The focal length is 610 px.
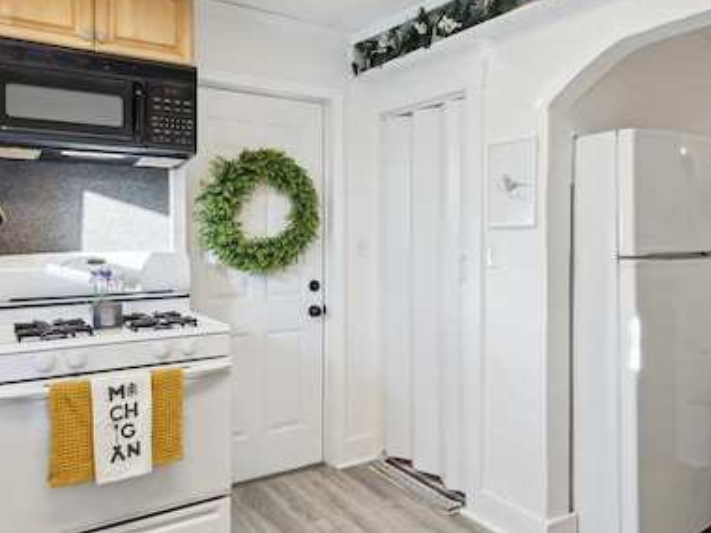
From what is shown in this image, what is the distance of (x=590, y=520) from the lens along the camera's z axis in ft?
8.38

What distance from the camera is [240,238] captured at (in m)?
3.28

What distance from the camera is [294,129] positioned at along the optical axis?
3.53 meters

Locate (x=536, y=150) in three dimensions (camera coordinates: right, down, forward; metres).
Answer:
(0.78, -0.50, 2.56)

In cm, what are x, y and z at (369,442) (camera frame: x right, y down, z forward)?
(9, 106, 372)

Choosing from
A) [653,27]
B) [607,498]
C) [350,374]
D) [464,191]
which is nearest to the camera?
[653,27]

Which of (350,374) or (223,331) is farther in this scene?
(350,374)

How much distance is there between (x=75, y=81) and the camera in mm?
2573

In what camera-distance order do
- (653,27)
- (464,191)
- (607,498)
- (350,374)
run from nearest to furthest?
(653,27) → (607,498) → (464,191) → (350,374)

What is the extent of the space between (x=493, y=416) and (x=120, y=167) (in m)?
2.10

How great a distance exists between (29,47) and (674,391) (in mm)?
2928

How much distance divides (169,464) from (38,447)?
449mm

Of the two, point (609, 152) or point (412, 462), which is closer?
point (609, 152)

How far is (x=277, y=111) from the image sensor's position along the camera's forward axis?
3475mm

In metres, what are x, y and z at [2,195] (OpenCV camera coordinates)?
(-1.50, -0.31, 2.81)

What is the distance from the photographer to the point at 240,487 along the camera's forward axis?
11.1 ft

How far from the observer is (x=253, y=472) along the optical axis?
11.4ft

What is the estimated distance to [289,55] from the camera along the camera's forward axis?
3417 mm

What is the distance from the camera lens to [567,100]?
2.51 m

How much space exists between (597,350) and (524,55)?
1.32 m

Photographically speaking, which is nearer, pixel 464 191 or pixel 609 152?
pixel 609 152

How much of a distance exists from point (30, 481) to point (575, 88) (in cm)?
251

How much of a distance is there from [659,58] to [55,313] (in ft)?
10.0
